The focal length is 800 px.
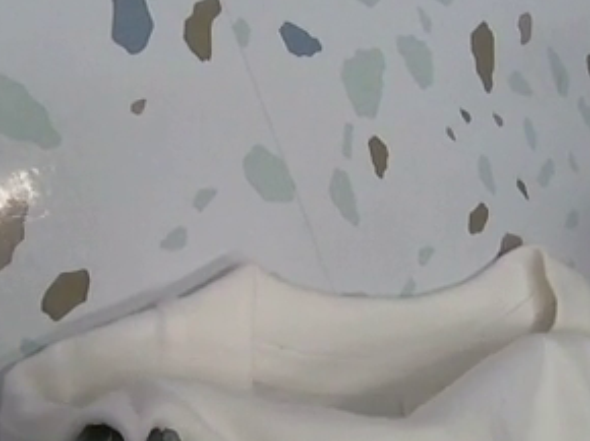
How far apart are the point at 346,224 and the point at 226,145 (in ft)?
0.155

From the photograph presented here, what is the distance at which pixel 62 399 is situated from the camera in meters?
0.160

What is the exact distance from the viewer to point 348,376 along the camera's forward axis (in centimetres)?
22.4

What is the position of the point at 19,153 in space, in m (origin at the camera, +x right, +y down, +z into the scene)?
(-0.059, -0.015, 0.166)

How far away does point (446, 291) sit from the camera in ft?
0.853

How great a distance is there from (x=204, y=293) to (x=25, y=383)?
0.168ft

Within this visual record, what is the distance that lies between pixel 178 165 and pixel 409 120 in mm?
95

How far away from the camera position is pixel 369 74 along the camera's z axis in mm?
252

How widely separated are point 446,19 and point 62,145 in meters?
0.158

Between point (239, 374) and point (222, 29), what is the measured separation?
0.090m

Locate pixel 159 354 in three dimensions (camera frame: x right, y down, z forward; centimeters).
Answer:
(-3.1, 3.1, 17.8)

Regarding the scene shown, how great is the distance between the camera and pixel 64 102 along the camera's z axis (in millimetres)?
176

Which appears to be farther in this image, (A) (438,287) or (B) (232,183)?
(A) (438,287)

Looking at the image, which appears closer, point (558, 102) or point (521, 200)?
point (521, 200)

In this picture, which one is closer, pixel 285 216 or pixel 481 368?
pixel 285 216

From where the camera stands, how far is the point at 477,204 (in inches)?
11.11

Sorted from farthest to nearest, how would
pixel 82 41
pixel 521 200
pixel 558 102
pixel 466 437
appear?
1. pixel 558 102
2. pixel 521 200
3. pixel 466 437
4. pixel 82 41

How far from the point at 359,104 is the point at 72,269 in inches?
4.36

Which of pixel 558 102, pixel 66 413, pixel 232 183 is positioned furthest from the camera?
pixel 558 102

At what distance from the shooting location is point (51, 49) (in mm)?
176

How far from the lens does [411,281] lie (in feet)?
0.826

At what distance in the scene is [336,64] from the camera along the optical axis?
0.242 meters

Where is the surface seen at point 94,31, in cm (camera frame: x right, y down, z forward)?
(-4.7, -4.4, 18.5)
